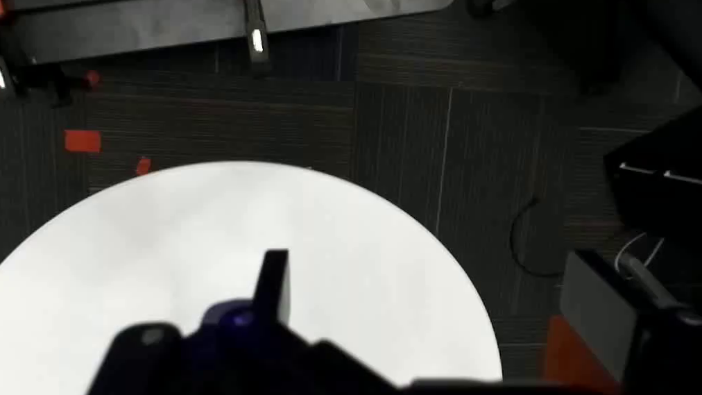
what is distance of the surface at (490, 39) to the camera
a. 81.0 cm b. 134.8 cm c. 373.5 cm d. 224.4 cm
b.
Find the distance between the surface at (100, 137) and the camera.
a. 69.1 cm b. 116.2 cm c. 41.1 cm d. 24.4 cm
b.
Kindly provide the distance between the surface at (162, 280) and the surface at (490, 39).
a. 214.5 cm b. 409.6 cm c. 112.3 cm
c.
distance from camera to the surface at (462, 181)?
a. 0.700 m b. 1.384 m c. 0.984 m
b.
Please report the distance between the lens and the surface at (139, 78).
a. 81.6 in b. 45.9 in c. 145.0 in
b.
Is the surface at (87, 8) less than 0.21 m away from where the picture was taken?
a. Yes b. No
b.
